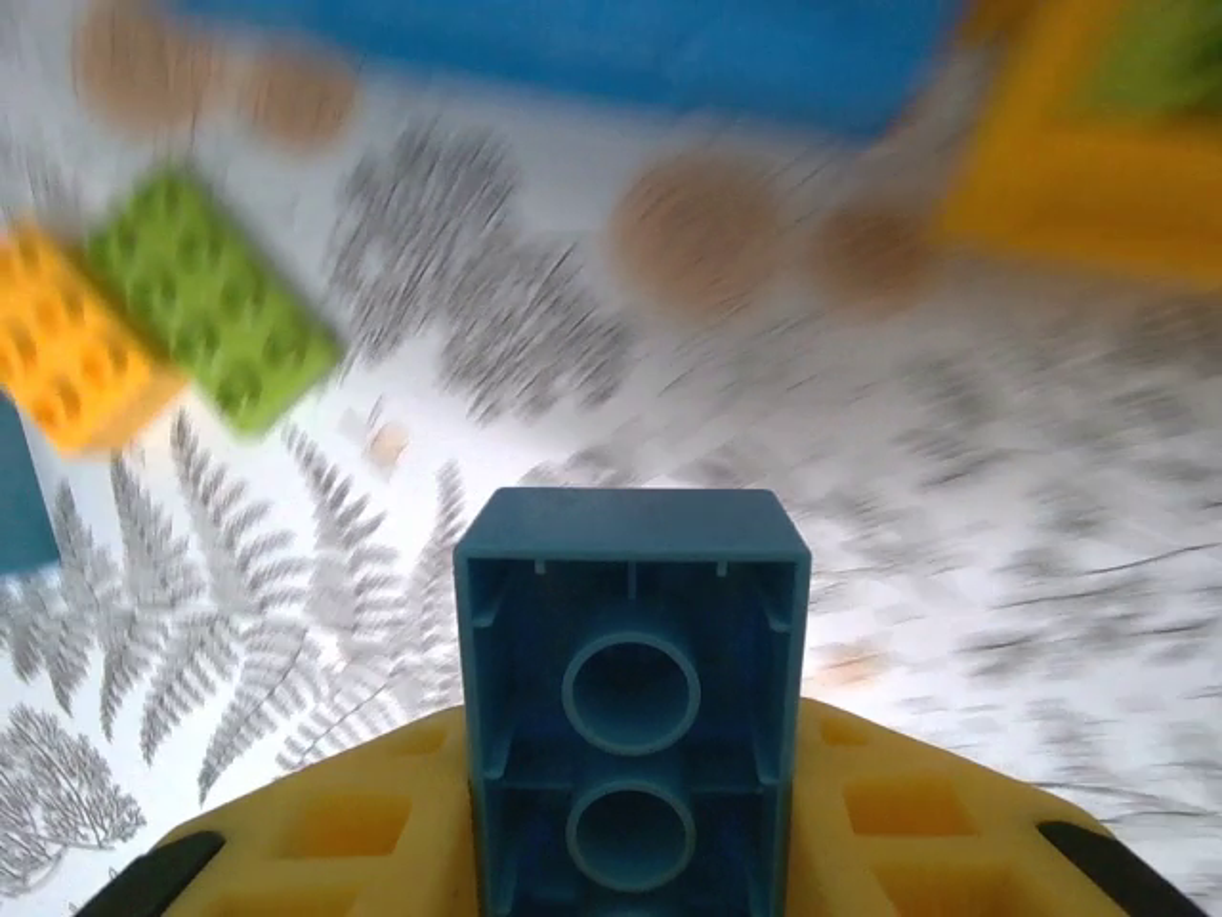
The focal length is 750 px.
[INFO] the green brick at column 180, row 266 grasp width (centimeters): 3.2
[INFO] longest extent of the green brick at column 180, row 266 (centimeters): 6.3
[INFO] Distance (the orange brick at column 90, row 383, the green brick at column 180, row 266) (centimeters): 3.5
